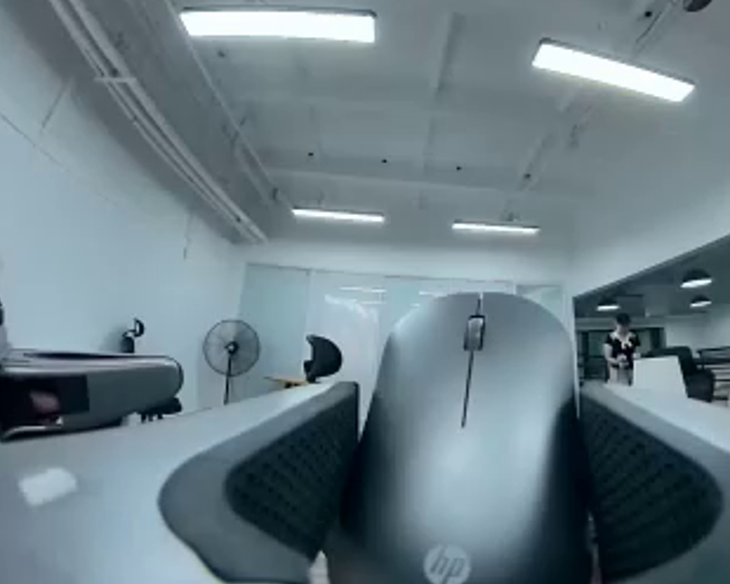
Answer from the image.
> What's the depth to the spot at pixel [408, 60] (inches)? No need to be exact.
roughly 115 inches
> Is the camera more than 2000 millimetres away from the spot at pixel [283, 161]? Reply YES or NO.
YES
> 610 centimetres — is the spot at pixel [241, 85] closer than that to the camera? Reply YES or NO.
YES
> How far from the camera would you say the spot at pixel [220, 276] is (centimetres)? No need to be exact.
roughly 563 centimetres
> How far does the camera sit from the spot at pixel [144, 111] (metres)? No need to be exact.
roughly 2.79 metres
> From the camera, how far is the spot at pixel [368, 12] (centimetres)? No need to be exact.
roughly 159 centimetres
